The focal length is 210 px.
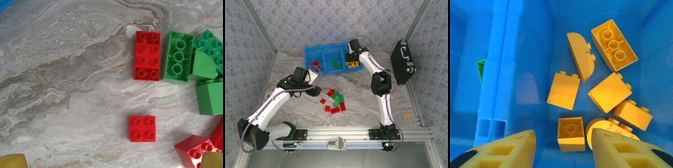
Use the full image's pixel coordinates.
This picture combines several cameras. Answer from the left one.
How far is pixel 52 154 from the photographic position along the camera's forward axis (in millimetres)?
258

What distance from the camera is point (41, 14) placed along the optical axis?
0.281m

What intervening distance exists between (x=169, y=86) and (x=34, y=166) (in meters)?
0.202

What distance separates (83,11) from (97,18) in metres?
0.022

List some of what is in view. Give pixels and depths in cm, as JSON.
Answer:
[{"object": "small red brick", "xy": [142, 129], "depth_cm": 25.1}]

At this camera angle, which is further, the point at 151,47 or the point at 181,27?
the point at 181,27

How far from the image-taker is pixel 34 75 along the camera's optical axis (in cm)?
27.0

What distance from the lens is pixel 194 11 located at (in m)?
0.295

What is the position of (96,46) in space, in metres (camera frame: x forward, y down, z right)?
(0.280, -0.050, -0.020)

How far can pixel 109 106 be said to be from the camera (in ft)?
0.886

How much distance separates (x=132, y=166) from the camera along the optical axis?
10.31 inches

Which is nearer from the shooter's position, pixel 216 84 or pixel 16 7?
pixel 216 84

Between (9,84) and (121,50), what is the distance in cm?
15.3

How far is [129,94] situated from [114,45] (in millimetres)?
69

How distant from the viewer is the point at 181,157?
0.260 metres

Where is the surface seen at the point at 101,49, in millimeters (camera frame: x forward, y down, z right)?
(280, -46, -14)

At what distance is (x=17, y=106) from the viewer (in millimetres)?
263
